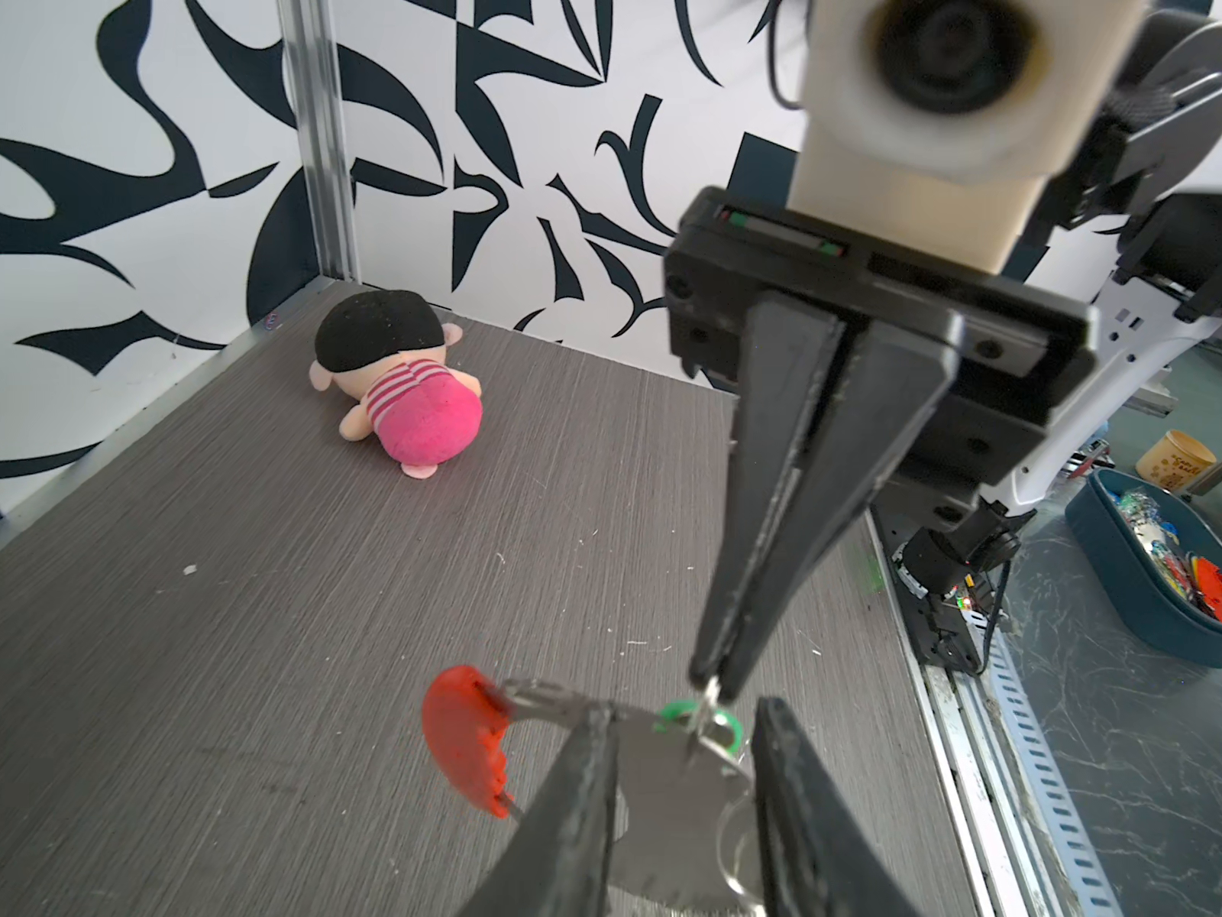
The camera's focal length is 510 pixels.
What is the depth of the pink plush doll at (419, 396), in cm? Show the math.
Actual size ≈ 17.4 cm
Endpoints: (323, 320), (473, 439)
Size in pixels = sqrt((473 - 323)^2 + (439 - 320)^2) = 191 px
Depth = focal length * actual size / size in pixels = 510 * 17.4 / 191 = 46.5 cm
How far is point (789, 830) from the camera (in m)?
0.065
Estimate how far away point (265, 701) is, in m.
0.330
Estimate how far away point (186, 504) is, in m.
0.402
